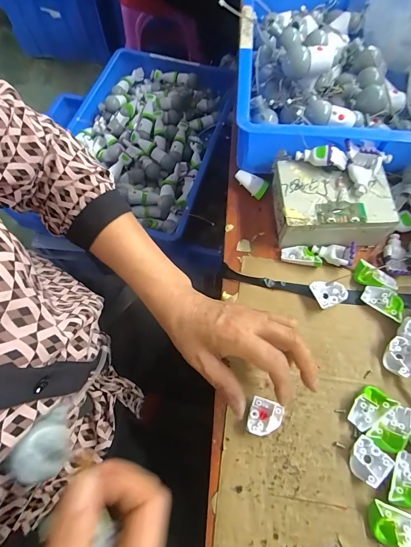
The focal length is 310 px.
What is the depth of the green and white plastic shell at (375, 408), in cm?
30.0
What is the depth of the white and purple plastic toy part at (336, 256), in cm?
36.1
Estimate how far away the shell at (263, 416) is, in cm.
29.8
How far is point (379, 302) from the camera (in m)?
0.333
